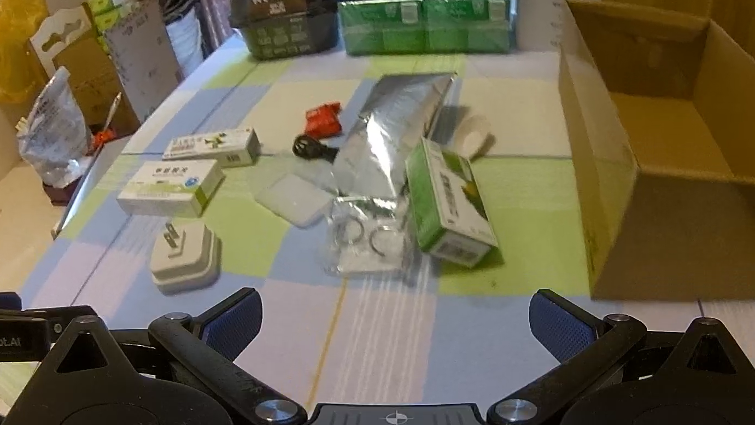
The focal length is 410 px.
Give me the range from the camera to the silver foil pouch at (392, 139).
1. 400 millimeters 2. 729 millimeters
1
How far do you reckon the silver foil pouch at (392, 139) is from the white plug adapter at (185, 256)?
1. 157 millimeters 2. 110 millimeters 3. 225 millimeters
3
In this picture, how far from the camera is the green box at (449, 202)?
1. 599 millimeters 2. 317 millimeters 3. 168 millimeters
2
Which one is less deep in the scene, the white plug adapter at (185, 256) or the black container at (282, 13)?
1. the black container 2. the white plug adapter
2
